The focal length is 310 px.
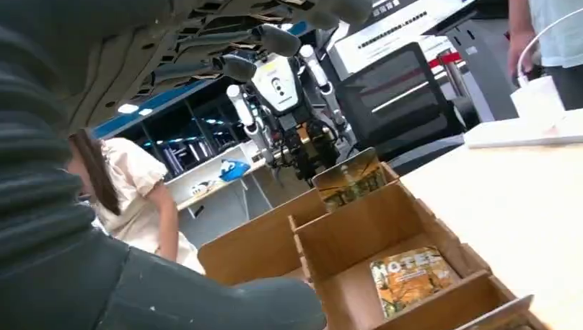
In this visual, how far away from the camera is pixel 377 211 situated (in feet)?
0.883

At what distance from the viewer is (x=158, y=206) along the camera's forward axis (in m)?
1.107

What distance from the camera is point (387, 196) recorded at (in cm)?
26.7

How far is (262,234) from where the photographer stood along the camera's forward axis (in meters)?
0.298

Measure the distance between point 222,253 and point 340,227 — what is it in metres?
0.116

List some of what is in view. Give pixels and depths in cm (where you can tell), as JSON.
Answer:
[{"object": "box", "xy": [363, 227], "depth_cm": 27.1}, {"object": "flat card", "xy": [412, 279]}]

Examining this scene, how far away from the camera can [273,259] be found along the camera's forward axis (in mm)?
302

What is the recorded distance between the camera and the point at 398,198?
0.877 feet

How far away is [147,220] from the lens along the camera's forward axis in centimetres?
109.3

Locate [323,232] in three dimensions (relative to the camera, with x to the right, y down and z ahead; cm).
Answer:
(2.8, 5.9, 27.0)

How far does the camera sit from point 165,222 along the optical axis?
110.0 centimetres

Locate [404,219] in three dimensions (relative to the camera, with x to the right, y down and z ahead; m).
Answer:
(0.099, 0.048, 0.270)
